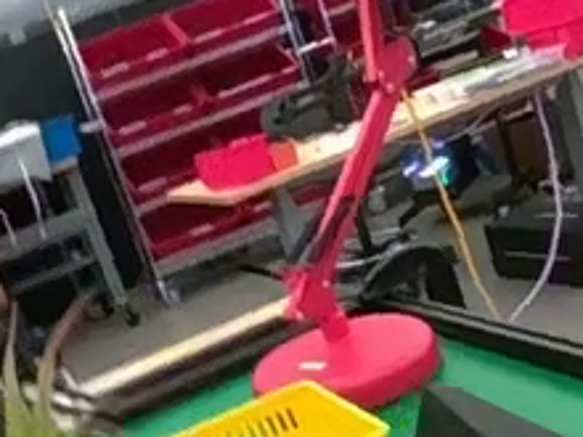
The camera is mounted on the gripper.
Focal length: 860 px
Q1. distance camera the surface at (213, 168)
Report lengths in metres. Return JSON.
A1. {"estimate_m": 3.09}

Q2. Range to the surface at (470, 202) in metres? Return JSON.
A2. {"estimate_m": 4.25}

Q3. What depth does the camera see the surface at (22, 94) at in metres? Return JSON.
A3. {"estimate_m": 4.64}

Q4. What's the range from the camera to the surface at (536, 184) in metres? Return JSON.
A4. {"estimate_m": 4.21}

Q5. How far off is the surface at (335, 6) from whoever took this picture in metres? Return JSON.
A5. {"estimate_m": 5.25}

